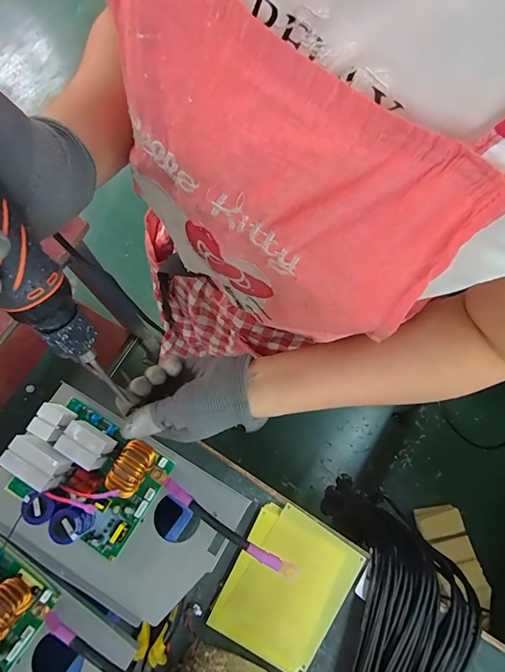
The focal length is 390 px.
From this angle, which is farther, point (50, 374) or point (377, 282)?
point (50, 374)

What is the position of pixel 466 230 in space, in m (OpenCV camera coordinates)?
(0.089, -0.044, 0.162)

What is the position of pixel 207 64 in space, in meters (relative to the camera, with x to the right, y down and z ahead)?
(-0.020, -0.123, 0.178)

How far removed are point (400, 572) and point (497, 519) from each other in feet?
3.022

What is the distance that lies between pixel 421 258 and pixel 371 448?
121.5 cm

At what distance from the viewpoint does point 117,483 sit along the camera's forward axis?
0.406 m

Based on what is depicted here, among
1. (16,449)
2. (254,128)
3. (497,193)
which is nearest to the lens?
(497,193)

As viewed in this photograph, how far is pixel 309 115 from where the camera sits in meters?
0.168

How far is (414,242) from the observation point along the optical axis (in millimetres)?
178

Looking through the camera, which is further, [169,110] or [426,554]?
[426,554]

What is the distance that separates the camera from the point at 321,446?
129.9 centimetres

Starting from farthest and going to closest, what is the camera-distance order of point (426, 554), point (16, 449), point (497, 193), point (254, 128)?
point (426, 554)
point (16, 449)
point (254, 128)
point (497, 193)

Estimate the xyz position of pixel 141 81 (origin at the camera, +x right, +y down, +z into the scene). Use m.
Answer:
(-0.057, -0.131, 0.202)

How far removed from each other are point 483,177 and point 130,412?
312 mm

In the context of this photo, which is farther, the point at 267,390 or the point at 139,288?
the point at 139,288

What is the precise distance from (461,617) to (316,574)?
19.3 cm

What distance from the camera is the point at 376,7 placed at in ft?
0.472

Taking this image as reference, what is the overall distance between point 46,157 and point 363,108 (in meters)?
0.168

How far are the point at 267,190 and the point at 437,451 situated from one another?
128.3 centimetres

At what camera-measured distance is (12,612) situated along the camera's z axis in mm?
383

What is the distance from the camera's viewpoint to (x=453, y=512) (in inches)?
46.00

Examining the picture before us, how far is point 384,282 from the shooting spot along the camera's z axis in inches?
7.76

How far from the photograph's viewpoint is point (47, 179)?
0.724 feet
